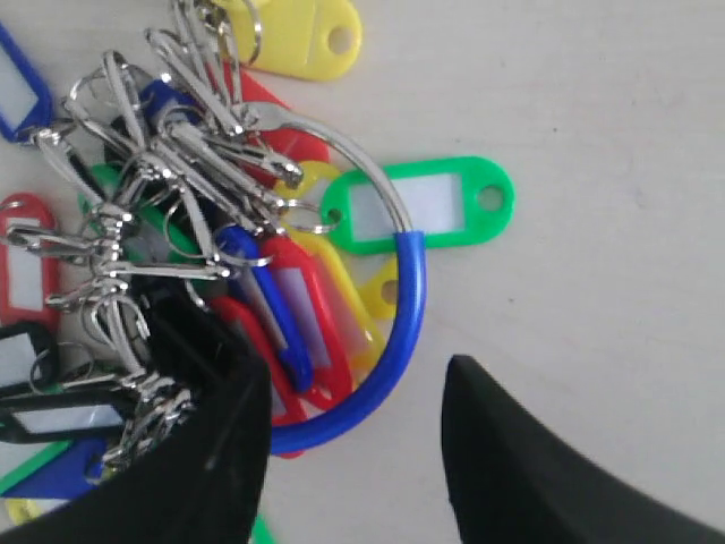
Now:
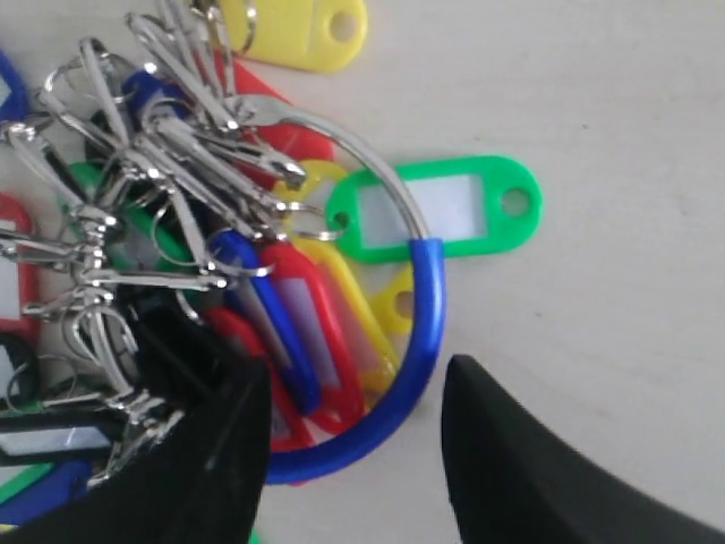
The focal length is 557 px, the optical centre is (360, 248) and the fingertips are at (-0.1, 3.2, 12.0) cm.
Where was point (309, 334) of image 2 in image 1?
[303, 319]
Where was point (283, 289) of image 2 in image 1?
[281, 278]
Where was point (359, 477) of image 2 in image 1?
[348, 451]
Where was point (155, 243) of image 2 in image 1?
[167, 237]
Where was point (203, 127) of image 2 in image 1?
[212, 132]
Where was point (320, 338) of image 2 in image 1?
[313, 322]
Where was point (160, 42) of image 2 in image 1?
[175, 54]
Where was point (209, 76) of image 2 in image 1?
[218, 85]
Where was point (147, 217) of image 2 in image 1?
[160, 213]
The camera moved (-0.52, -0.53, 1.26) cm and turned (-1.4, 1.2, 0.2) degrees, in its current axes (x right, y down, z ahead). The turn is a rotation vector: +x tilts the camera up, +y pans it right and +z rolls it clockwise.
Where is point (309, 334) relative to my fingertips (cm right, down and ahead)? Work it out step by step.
In image 1: (303, 319)
Lens distortion: small
Without the rotation = (303, 319) rotated by (1.4, -1.2, -0.2) degrees = (292, 306)
Shift in y = 306 - 334 = -28 px
Pixels from centre = 306 - 248 = 58 px
Depth = (focal length · move down - pixels from centre · move ahead) / shift = (557 · (-0.53) - 58 · 1.26) / (-28) = (-295.21 - 73.08) / (-28) = -368.29 / (-28) = 13.2 cm
Right of the camera = (x - centre x) · depth / focal length = (309 - 360) · 13.2 / 557 = -1.2 cm
Down from the camera = (y - centre y) · depth / focal length = (334 - 248) · 13.2 / 557 = 2.0 cm
Offset = (right, down, depth) - fingertips = (-1.2, 2.0, 13.2) - (-0.1, 3.2, 12.0) = (-1.1, -1.2, 1.2) cm
Between the fingers? maybe
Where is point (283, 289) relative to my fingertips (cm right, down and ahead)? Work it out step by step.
In image 1: (281, 278)
Lens distortion: small
Without the rotation = (281, 278) rotated by (1.4, -1.2, -0.2) degrees = (269, 265)
Shift in y = 265 - 289 = -24 px
Pixels from centre = 265 - 248 = 17 px
Depth = (focal length · move down - pixels from centre · move ahead) / shift = (557 · (-0.53) - 17 · 1.26) / (-24) = (-295.21 - 21.42) / (-24) = -316.63 / (-24) = 13.2 cm
Right of the camera = (x - centre x) · depth / focal length = (283 - 360) · 13.2 / 557 = -1.8 cm
Down from the camera = (y - centre y) · depth / focal length = (289 - 248) · 13.2 / 557 = 1.0 cm
Offset = (right, down, depth) - fingertips = (-1.8, 1.0, 13.2) - (-0.1, 3.2, 12.0) = (-1.7, -2.2, 1.2) cm
Between the fingers? no
